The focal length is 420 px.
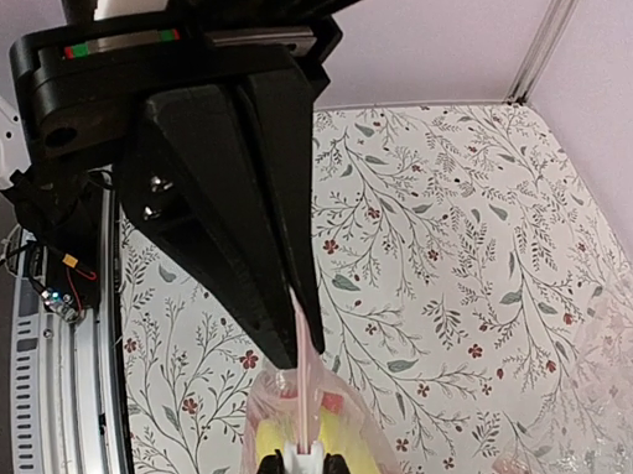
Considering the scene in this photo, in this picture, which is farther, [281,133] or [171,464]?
[171,464]

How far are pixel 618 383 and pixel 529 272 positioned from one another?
0.641ft

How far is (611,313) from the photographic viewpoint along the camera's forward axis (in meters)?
0.481

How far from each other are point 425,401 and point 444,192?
0.283 metres

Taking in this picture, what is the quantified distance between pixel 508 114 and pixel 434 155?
211 mm

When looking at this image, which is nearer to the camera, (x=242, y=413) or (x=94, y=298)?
(x=242, y=413)

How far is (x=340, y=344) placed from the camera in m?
0.433

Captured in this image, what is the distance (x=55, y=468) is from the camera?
32.5cm

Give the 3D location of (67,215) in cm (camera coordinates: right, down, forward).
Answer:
(-26.3, -2.5, 39.3)

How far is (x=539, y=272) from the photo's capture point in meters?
0.505

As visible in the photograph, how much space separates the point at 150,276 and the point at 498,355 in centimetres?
40.8

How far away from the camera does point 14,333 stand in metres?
0.393

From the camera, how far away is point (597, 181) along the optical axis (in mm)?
597

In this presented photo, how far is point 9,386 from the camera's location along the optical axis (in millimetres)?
361

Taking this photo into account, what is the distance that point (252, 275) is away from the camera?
105mm

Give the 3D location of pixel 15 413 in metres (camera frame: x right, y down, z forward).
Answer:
(-0.324, 0.189, 0.346)

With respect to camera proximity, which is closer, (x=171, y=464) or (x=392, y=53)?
(x=171, y=464)
